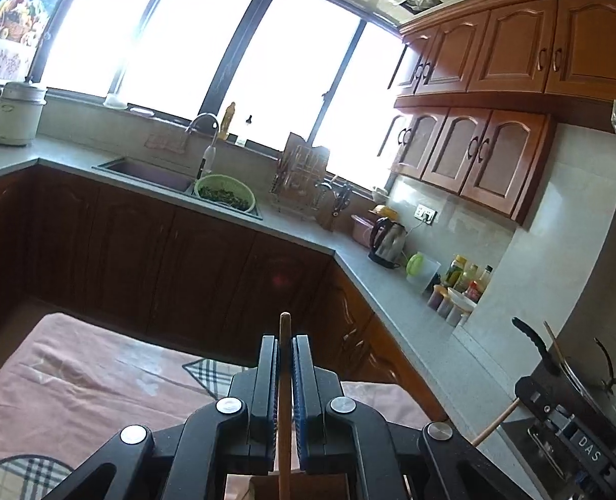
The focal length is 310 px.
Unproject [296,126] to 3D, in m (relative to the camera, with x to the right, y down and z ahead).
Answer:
(-0.065, -0.786, 1.862)

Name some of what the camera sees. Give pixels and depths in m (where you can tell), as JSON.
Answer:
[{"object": "wooden chopstick", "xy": [283, 425]}, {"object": "stove", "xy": [547, 458]}, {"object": "pink cloth", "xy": [78, 390], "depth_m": 0.288}]

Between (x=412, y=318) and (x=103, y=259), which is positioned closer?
(x=412, y=318)

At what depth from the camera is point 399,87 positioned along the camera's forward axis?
1.593 meters

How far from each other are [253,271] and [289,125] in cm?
103.3

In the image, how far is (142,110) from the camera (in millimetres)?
1507

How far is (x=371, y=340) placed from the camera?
3.145 feet

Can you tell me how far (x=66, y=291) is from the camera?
3.708 ft

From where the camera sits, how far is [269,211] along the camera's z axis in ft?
5.005

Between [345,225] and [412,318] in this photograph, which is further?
[345,225]

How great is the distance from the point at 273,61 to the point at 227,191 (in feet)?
3.074

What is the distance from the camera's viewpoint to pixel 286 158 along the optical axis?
1.593 m

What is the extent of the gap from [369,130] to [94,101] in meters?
1.786

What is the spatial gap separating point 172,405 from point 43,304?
1.381 metres

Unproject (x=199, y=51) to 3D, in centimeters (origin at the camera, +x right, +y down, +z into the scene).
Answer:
(-64.0, -124.3, 154.6)

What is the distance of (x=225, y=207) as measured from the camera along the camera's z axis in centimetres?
127.7

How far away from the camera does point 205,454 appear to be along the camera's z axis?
5.4cm

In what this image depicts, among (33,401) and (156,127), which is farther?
(156,127)
